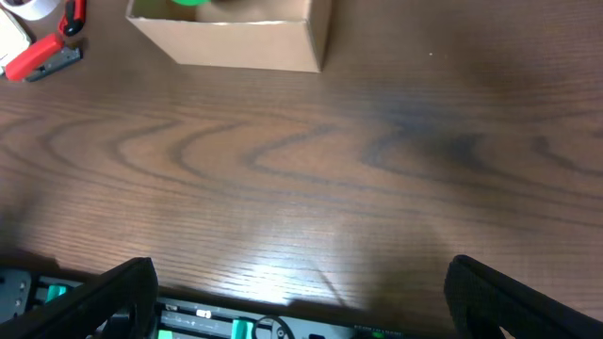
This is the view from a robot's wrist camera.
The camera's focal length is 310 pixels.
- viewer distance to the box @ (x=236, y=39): 31.0 cm
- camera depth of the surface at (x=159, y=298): 33.1 cm
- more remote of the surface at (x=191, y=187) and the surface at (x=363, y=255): The surface at (x=191, y=187)
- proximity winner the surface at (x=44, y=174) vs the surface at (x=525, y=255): The surface at (x=525, y=255)
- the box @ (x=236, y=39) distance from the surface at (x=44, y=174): 33.6 cm
